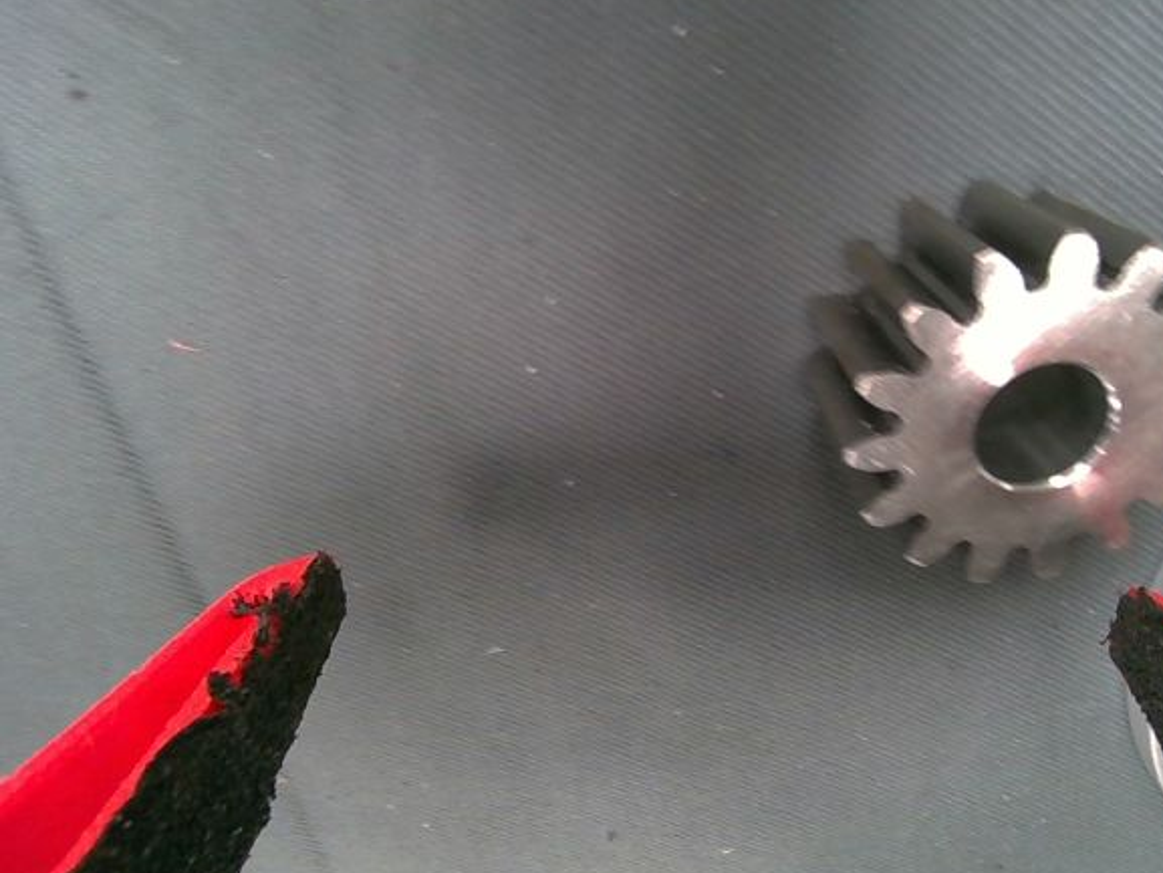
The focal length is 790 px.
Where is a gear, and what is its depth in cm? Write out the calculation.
Position in the image: (1028, 418)
Endpoints: (963, 197), (1089, 531)
Span in the image = sqrt((1089 - 963)^2 + (531 - 197)^2) = 357 px
Physical span: about 4.4 cm
Distance from the camera = focal length * physical span / span in the image = 790 * 4.4 / 357 = 9.7 cm
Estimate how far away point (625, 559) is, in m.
0.122
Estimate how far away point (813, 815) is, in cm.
15.2
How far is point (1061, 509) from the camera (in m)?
0.091
